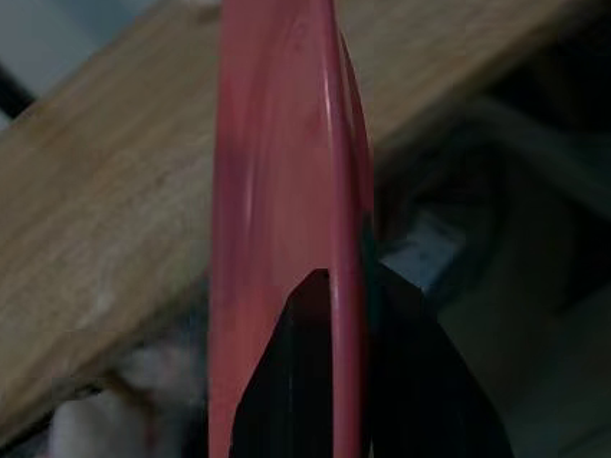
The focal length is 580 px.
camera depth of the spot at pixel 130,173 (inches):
16
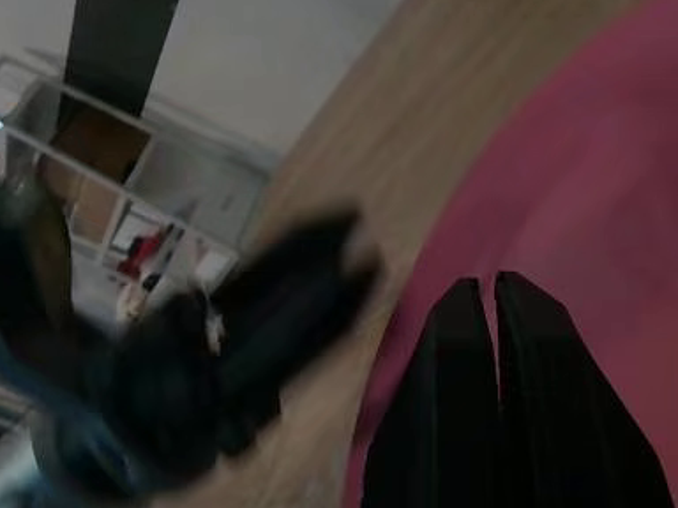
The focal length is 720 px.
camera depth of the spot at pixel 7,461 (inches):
12
